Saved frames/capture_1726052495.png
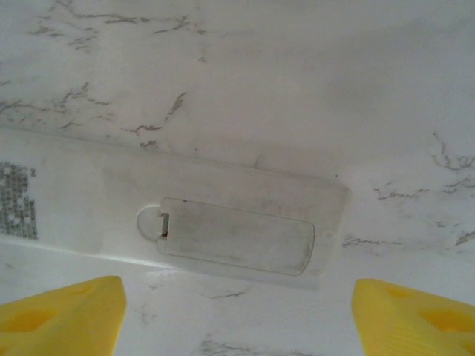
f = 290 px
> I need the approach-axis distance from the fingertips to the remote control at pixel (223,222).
2.8 cm.
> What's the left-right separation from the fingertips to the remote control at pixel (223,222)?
0.7 cm left.
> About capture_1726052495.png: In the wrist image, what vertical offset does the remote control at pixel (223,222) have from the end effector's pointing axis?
0.9 cm up.
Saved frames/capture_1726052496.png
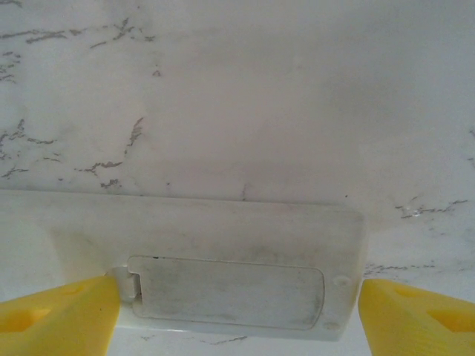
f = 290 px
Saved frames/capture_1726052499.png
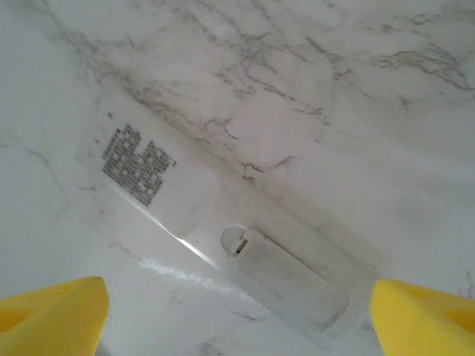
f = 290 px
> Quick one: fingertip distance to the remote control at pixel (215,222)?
6.1 cm.
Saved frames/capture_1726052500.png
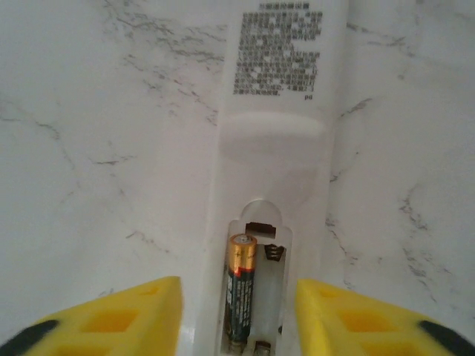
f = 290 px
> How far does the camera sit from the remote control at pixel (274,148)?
11.4 cm.
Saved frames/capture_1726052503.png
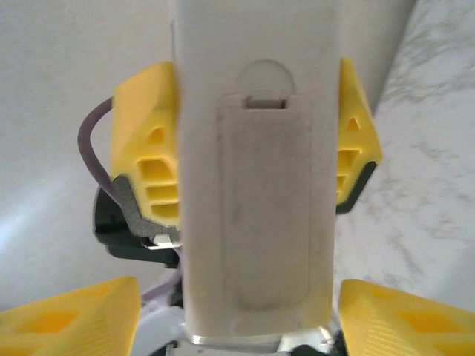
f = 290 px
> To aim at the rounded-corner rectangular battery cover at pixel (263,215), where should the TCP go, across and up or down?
0.7 cm right, 2.9 cm up.
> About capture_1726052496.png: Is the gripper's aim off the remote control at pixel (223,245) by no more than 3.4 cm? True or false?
True.
